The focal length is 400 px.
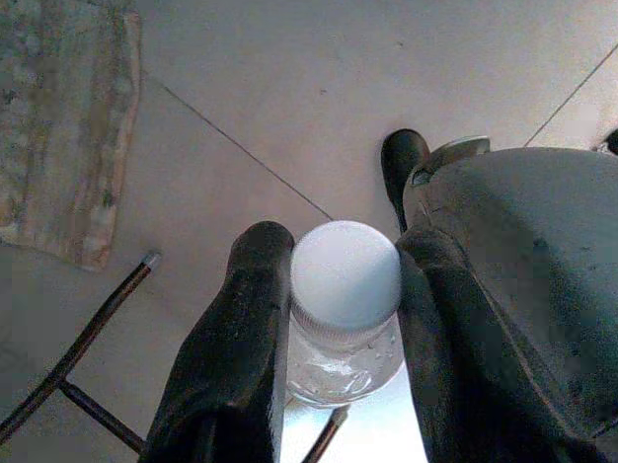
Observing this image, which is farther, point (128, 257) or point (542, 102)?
point (128, 257)

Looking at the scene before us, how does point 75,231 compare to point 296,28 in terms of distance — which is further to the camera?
point 75,231

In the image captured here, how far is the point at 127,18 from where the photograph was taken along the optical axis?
0.616 metres

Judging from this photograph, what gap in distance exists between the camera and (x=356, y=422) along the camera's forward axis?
702 mm

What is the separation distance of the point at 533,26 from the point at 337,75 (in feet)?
0.913

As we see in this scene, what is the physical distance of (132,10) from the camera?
61.5 centimetres

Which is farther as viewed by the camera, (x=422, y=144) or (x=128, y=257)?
(x=128, y=257)

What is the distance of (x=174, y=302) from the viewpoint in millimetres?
713

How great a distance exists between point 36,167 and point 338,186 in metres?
0.514

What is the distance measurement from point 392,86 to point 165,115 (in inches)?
14.05

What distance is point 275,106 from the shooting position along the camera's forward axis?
24.21 inches

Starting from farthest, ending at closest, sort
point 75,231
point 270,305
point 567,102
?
point 75,231
point 567,102
point 270,305

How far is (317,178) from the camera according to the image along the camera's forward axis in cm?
63.2

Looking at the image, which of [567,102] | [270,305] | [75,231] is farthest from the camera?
[75,231]

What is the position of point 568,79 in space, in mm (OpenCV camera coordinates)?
(366, -215, 558)

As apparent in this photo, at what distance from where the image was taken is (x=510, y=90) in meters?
0.569

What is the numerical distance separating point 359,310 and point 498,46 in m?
0.601

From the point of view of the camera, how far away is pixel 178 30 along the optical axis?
0.610 m

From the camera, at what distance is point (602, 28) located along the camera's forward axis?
54.0 cm

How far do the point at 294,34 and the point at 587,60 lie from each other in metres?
0.414

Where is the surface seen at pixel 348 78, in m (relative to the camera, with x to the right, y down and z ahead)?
(0.059, -0.226, 0.591)

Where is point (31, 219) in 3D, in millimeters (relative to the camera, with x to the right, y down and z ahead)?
(-489, -21, 711)

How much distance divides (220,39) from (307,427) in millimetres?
663
